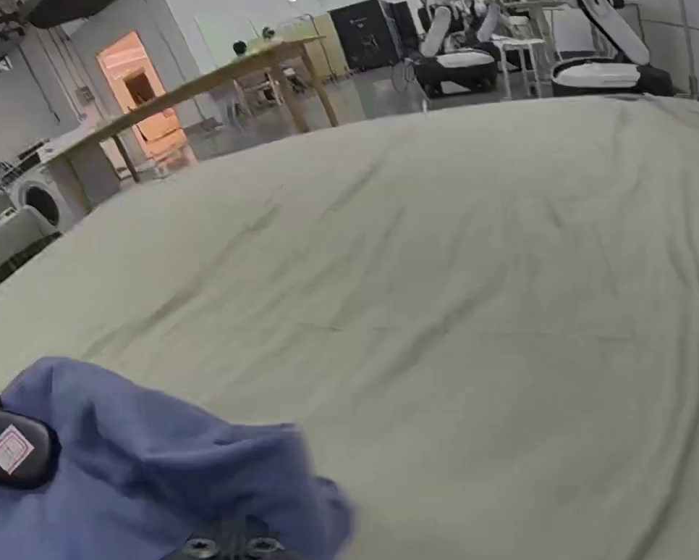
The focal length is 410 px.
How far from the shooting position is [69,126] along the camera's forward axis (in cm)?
631.0

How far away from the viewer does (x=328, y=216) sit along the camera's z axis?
49.2 centimetres

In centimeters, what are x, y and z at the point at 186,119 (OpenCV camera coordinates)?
(-276.2, -300.6, 674.7)

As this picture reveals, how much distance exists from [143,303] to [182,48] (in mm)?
7230

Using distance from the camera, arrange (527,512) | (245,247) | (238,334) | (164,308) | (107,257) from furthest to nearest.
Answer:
(107,257) > (245,247) > (164,308) > (238,334) > (527,512)

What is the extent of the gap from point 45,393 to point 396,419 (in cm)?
19.0

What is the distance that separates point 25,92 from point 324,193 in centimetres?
852.0

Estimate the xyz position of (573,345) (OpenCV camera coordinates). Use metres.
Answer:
(0.141, 0.034, 0.234)

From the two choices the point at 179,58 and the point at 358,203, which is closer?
the point at 358,203

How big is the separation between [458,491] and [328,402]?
0.096m

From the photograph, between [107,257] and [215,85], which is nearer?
[107,257]

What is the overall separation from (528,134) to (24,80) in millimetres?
8789

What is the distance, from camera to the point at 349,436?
8.39 inches

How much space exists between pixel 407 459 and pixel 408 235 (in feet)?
0.810

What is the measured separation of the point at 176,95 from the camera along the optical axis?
1.776m

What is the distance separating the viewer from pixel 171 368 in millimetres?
301

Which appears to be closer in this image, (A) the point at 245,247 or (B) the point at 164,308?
(B) the point at 164,308

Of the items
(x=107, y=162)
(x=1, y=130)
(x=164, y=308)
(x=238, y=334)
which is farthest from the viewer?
(x=1, y=130)

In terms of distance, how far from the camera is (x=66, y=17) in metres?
5.008

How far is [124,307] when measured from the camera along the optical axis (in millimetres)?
429

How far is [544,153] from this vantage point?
0.528 metres

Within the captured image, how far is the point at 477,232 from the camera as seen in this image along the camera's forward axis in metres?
0.375

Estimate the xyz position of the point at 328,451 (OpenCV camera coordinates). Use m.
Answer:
(-0.009, 0.091, 0.206)
